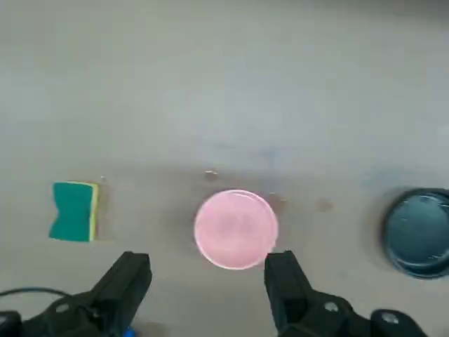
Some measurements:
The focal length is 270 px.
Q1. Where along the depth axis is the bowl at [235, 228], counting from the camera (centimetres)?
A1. It's roughly 47.7 centimetres from the lens.

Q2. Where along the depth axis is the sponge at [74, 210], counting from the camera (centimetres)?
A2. It's roughly 47.3 centimetres from the lens.

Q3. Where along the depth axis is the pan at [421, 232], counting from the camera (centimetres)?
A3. It's roughly 49.7 centimetres from the lens.

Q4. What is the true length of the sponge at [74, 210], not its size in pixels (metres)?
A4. Roughly 0.106 metres.

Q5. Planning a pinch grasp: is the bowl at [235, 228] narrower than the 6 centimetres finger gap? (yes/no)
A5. no

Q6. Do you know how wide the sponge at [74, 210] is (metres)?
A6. The sponge at [74, 210]: about 0.068 metres.

